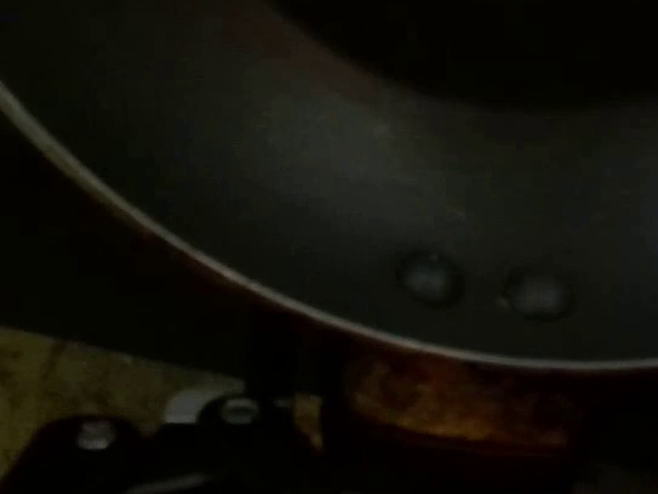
Q1. Where along the depth axis is the spot at pixel column 245, row 129, counting from the camera?
A1. I'd say 13.0 centimetres.

Q2. Where along the depth axis is the spot at pixel column 24, row 321, counting from the camera?
A2. I'd say 23.5 centimetres.

Q3. Where along the depth axis is the spot at pixel column 34, row 382, counting from the camera?
A3. I'd say 24.6 centimetres.

Q4. Where along the depth axis is the spot at pixel column 491, row 304, counting from the camera?
A4. I'd say 12.4 centimetres.

